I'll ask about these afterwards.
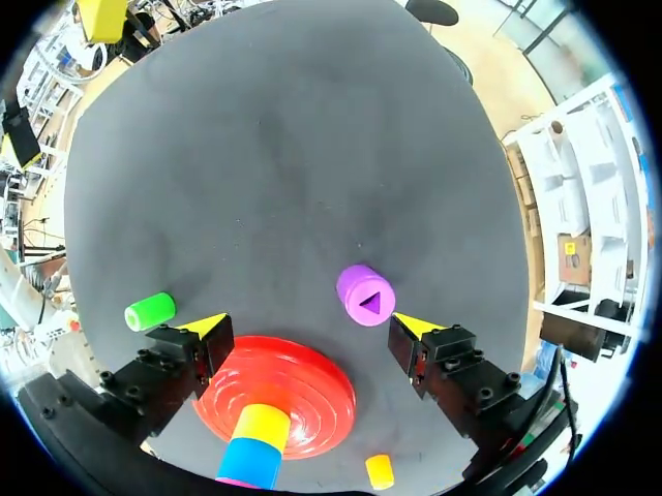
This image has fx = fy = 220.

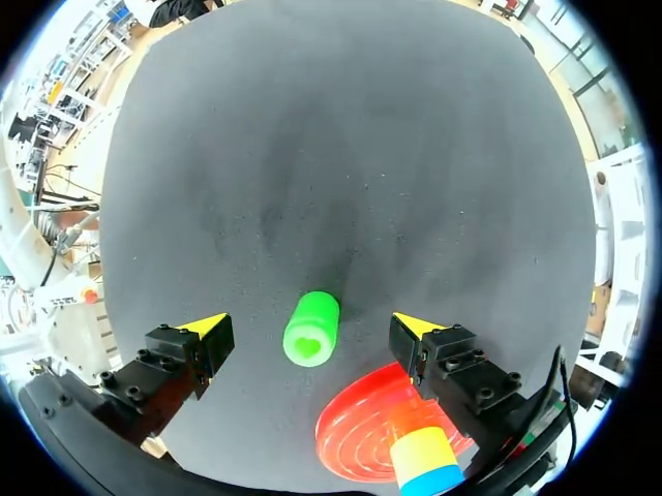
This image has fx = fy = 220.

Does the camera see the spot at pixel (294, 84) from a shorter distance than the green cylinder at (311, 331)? no
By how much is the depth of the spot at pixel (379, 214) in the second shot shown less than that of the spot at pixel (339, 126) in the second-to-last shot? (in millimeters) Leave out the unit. 41
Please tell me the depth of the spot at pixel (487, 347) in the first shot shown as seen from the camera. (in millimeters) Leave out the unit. 166
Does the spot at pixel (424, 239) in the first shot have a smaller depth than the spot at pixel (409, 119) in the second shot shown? no
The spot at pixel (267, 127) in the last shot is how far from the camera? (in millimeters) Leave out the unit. 141
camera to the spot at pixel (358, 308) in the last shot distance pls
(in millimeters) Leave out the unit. 132
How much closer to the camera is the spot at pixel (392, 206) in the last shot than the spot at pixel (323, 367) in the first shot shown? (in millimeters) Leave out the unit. 31
